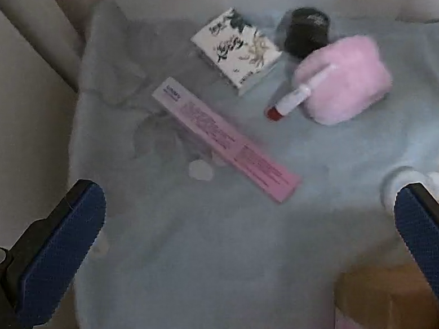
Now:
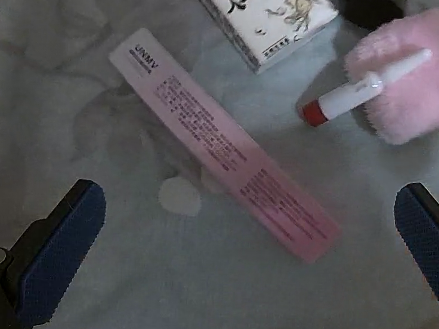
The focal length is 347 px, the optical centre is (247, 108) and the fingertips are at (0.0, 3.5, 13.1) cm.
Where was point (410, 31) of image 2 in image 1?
[323, 55]
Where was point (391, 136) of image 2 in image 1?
[321, 119]
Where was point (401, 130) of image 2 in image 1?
[326, 115]
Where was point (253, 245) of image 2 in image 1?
[246, 195]
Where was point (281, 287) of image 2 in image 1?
[267, 221]
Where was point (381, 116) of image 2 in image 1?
[312, 108]
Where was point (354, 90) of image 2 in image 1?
[294, 95]
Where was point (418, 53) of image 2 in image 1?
[328, 67]
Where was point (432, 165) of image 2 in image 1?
[363, 138]
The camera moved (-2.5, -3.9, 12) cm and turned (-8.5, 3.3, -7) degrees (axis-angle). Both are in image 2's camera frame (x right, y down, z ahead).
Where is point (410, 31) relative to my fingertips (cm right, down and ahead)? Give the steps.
In image 1: (323, 55)
Lens distortion: too large to triangulate
Depth ≈ 17.1 cm
Right of the camera ≈ 8.9 cm
Down from the camera ≈ -4.2 cm
Offset = (right, down, depth) − fingertips = (8.9, -4.2, 17.1) − (0.0, 3.5, 13.1) = (8.9, -7.7, 4.0) cm
Between the fingers? no
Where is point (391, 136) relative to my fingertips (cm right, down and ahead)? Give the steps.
In image 1: (321, 119)
Lens distortion: noticeable, but triangulation still works here
With the camera's turn undone = (321, 119) rotated by (8.5, -3.3, 7) degrees = (302, 75)
Shift in x = 302 − 391 = -89 px
Pixels from centre = 302 − 247 = 55 px
Depth = (focal length × move right − pixels from centre × move ahead) ÷ shift = (347 × (-2.5) − 55 × 12) ÷ (-89) = (-867.5 − 660) ÷ (-89) = -1527.5 ÷ (-89) = 17.2 cm
Right of the camera ≈ 7.6 cm
Down from the camera ≈ 1.4 cm
Offset = (right, down, depth) − fingertips = (7.6, 1.4, 17.2) − (0.0, 3.5, 13.1) = (7.6, -2.1, 4.1) cm
Between the fingers? no
